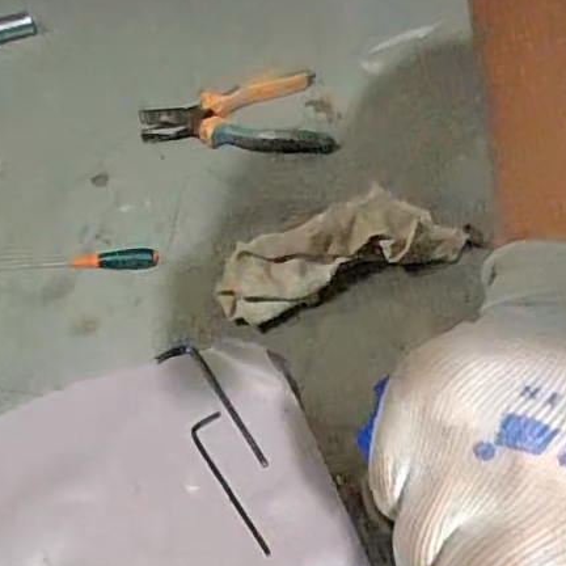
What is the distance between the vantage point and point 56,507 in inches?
20.58

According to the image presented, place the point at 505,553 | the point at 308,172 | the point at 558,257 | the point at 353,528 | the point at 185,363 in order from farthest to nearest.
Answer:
the point at 308,172 → the point at 185,363 → the point at 353,528 → the point at 558,257 → the point at 505,553

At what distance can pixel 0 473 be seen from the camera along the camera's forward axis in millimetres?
533

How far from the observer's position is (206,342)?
1.963ft

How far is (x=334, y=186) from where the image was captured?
712mm

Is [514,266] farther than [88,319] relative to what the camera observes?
No

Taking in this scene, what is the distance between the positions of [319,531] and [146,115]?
17.40 inches

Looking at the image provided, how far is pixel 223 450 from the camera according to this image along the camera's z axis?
547 millimetres

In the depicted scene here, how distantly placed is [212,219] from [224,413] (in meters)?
0.214

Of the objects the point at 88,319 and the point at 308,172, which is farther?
the point at 308,172

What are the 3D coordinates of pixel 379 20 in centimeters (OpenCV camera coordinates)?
(15.5, -41.9, 118.2)

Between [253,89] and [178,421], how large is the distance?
0.363 metres

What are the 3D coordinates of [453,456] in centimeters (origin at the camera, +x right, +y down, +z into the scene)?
(4.4, 4.5, 19.0)

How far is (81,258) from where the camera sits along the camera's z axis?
656 millimetres

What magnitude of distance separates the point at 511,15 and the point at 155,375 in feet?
1.189

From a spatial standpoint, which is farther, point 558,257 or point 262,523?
point 262,523

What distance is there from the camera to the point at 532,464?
0.572 feet

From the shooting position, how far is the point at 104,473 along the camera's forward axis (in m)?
0.538

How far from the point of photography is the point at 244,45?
1214 millimetres

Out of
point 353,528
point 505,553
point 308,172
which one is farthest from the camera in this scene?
point 308,172

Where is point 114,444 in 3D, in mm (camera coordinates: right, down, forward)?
(-121, 118, 548)

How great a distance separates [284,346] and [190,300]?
0.097m

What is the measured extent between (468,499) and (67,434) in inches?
16.62
